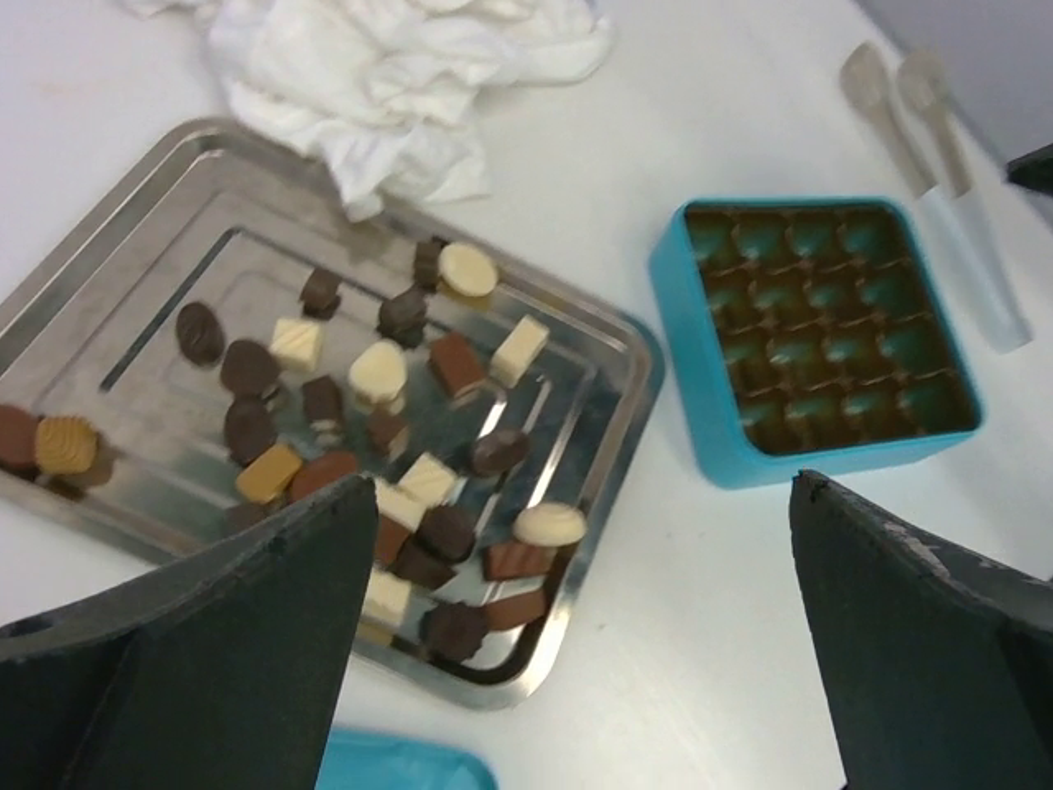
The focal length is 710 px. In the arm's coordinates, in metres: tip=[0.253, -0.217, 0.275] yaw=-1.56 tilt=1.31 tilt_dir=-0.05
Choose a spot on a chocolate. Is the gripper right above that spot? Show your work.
Chocolate: pixel (198, 325)
Where the gripper would land: (481, 622)
Offset right in the picture ≈ -0.165 m
Offset up in the picture ≈ 0.156 m
Picture right, in the arm's axes = (cos(yaw), sin(yaw)) = (cos(-1.56), sin(-1.56)) = (0.011, -1.000)
Picture up, in the arm's axes = (-sin(yaw), cos(yaw)) = (1.000, 0.011)
Move = offset right × picture right + offset up × picture up = -0.165 × (0.011, -1.000) + 0.156 × (1.000, 0.011) = (0.154, 0.167) m
New position = tip + move = (0.253, -0.217) + (0.154, 0.167) = (0.407, -0.050) m
Length of the move = √(0.154² + 0.167²) = 0.227 m
Lined up (within 0.02 m)? 0.227 ≥ 0.02, so no
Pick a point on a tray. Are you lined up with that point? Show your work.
Tray: pixel (218, 223)
Where the gripper would land: (481, 622)
Offset right in the picture ≈ -0.173 m
Offset up in the picture ≈ 0.234 m
Picture right, in the arm's axes = (cos(yaw), sin(yaw)) = (cos(-1.56), sin(-1.56)) = (0.011, -1.000)
Picture up, in the arm's axes = (-sin(yaw), cos(yaw)) = (1.000, 0.011)
Move = offset right × picture right + offset up × picture up = -0.173 × (0.011, -1.000) + 0.234 × (1.000, 0.011) = (0.232, 0.176) m
New position = tip + move = (0.253, -0.217) + (0.232, 0.176) = (0.485, -0.041) m
Length of the move = √(0.232² + 0.176²) = 0.291 m
Lined up (within 0.02 m)? 0.291 ≥ 0.02, so no
